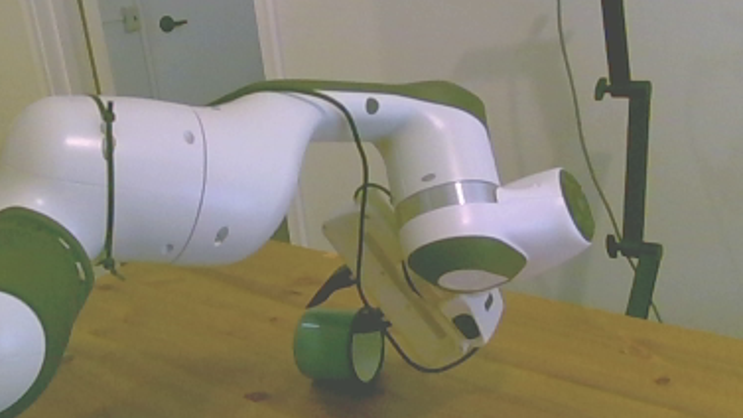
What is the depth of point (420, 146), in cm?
65.2
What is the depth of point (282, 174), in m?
0.51
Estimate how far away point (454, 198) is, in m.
0.63
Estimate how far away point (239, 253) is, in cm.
50.2
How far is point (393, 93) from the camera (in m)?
0.65
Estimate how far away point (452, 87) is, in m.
0.68
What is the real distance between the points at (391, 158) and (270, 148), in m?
0.18
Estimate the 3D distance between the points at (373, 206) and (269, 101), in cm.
25.9
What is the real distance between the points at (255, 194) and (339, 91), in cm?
15.2
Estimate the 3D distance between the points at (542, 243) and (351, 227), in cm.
21.0
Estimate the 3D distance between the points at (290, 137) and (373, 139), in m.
0.15
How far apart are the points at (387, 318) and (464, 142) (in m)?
0.26
